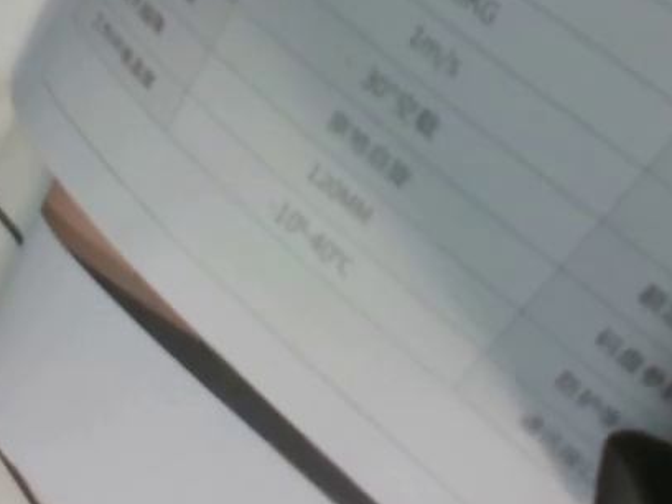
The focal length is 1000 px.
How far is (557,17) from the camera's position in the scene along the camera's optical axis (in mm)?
118

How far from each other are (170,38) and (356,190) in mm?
40

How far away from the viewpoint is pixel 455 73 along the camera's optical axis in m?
0.125

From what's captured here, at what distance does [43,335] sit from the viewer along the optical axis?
184 mm

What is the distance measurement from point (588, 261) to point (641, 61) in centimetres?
2.3

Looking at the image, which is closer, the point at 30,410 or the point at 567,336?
the point at 567,336

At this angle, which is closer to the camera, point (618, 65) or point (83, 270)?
point (618, 65)

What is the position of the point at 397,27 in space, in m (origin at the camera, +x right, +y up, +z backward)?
(0.008, 0.029, -0.128)

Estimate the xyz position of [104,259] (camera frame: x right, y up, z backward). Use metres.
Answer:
(-0.040, -0.001, -0.170)

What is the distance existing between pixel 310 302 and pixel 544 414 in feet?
0.118

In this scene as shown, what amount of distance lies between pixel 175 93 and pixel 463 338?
0.190 ft

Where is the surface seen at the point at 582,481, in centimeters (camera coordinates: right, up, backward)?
(3.0, -2.8, -12.6)

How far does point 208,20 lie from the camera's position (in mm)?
145

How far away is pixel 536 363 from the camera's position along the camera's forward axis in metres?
0.126

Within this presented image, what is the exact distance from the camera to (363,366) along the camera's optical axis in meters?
0.140

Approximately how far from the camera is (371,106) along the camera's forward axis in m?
0.132

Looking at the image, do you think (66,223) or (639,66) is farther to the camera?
(66,223)

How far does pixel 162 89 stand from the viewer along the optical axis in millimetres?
152

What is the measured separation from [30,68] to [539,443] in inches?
4.37

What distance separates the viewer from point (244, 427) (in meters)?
0.159
